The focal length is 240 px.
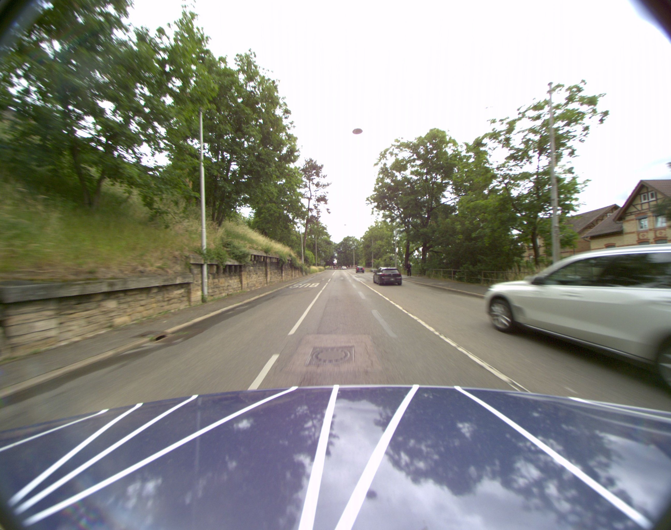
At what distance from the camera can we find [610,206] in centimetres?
3358

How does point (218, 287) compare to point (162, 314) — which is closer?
point (162, 314)

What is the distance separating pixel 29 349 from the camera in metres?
4.32

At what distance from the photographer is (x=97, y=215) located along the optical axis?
30.2 ft

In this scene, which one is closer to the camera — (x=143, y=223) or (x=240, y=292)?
(x=143, y=223)

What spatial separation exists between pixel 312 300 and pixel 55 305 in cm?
840

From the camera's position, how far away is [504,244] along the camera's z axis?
1754cm

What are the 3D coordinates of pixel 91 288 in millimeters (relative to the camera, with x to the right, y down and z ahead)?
(-5609, 483, 5395)

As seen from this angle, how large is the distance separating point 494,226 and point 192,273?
57.5 ft

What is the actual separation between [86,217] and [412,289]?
55.9 ft

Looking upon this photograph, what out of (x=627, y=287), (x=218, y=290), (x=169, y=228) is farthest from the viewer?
(x=218, y=290)

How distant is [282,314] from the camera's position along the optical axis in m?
8.50

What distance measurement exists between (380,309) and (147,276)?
312 inches

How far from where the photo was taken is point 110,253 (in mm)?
6273

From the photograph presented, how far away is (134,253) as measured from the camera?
7628 millimetres

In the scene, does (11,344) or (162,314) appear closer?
(11,344)

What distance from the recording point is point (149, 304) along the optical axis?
727 cm

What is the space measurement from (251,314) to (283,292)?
785 cm

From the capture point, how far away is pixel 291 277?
28.4m

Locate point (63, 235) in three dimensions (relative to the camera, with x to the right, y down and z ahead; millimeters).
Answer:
(-7125, -844, 6148)

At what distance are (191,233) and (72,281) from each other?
217 inches

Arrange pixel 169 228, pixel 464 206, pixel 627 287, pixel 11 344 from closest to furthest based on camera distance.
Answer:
pixel 627 287 → pixel 11 344 → pixel 169 228 → pixel 464 206

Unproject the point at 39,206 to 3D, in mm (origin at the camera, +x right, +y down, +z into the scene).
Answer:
(-8966, -1843, 7113)
